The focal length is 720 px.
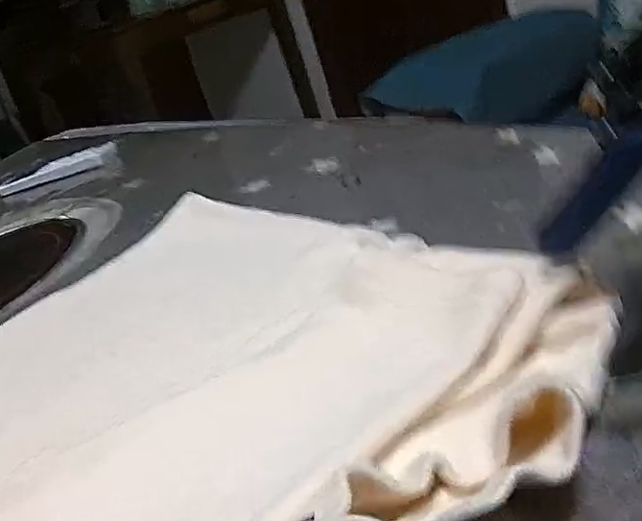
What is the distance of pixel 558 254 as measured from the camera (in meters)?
0.247

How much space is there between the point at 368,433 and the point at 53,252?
1.345 feet

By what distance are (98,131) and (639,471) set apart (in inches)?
38.03

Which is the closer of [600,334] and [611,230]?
[600,334]

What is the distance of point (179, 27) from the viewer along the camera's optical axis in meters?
2.378

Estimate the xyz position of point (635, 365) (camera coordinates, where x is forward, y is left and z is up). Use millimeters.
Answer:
(235, -112, -33)

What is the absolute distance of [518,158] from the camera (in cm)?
44.8

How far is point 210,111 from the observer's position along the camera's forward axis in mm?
3386

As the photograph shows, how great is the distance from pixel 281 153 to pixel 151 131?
34.1cm

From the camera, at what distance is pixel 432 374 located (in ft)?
0.763

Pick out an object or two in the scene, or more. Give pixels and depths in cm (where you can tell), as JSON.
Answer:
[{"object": "grey star-patterned table", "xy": [463, 177], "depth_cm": 43.7}, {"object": "cream garment", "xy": [128, 397]}]

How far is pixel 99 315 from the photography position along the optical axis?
1.238 feet

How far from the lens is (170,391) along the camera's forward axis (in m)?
0.283

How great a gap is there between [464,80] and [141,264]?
3.496ft

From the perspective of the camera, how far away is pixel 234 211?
44.7cm

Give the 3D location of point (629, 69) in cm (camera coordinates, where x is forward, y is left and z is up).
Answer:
(23.2, -10.8, 7.2)

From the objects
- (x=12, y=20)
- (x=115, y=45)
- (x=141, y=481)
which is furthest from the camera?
(x=12, y=20)
